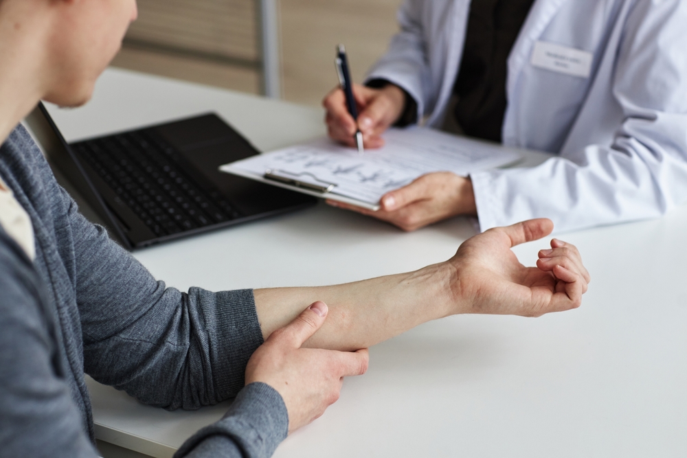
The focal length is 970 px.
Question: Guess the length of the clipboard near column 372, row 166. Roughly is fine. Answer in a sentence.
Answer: My estimate is 30 centimetres.

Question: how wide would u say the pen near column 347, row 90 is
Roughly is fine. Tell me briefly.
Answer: Something like 1 centimetre.

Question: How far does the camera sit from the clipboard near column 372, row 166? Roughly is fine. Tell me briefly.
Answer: Somewhere near 98 centimetres.

